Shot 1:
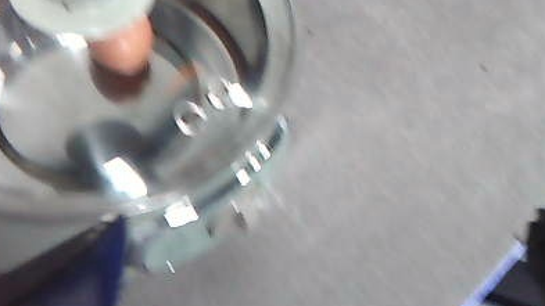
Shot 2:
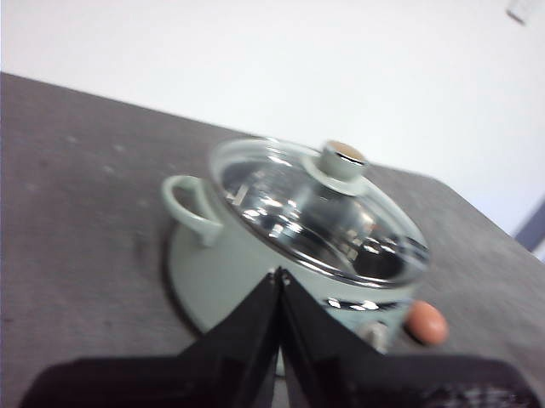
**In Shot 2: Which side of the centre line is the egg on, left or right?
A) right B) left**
A)

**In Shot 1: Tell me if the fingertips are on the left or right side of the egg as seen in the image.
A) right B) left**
A)

